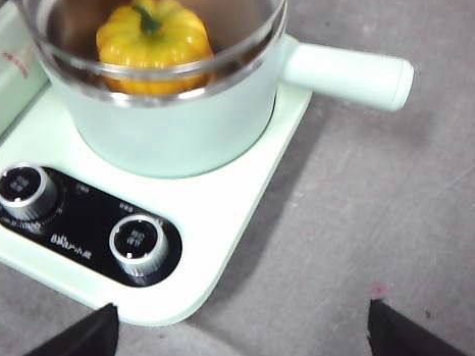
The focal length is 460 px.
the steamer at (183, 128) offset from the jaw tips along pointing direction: 6.5 in
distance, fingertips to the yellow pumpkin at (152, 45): 9.5 in
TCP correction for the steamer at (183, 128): Left 1.4 in, up 0.7 in
